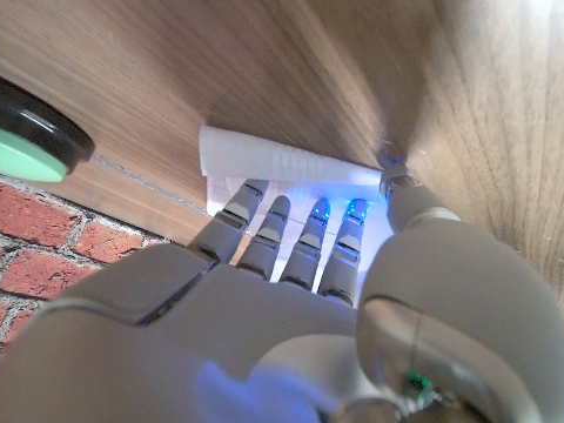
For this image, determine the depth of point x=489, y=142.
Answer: roughly 8.5 centimeters
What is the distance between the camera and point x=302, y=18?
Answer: roughly 7.3 centimeters
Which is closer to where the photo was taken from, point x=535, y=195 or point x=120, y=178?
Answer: point x=535, y=195
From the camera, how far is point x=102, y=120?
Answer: roughly 14.7 centimeters
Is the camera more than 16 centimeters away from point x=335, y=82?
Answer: no
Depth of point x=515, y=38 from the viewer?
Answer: roughly 5.8 centimeters
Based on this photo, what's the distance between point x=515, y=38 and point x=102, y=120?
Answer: roughly 17.1 centimeters
